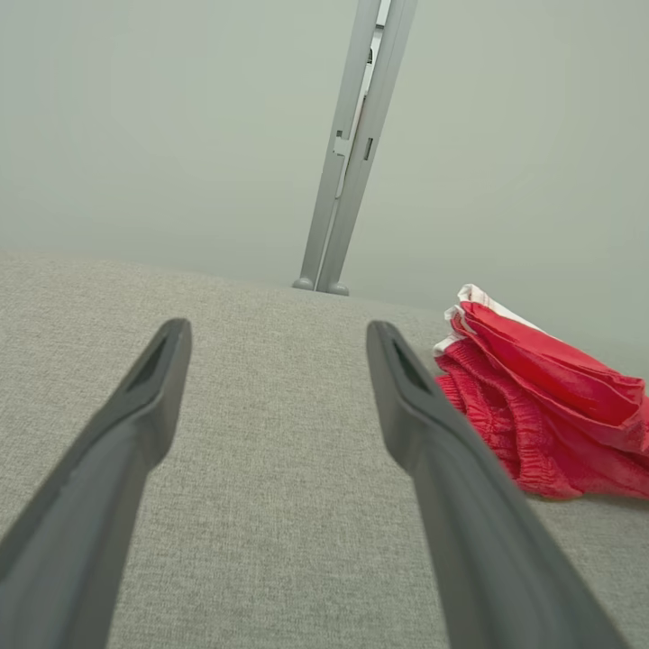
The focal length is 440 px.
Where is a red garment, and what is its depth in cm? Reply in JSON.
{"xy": [577, 414], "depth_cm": 24.4}
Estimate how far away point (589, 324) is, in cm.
86.4
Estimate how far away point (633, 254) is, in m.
0.80
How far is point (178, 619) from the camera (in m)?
0.18
